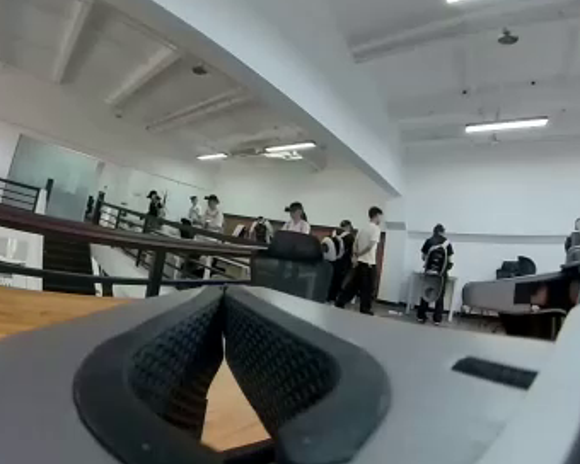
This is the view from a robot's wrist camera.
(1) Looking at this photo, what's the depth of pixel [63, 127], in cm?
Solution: About 396.2 cm
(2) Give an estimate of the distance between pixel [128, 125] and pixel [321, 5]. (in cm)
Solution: About 507.4 cm
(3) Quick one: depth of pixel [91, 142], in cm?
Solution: About 455.6 cm
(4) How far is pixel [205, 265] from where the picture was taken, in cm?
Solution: About 322.3 cm
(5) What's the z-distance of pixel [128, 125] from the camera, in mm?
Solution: About 4929 mm
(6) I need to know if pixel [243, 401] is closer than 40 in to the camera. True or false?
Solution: True
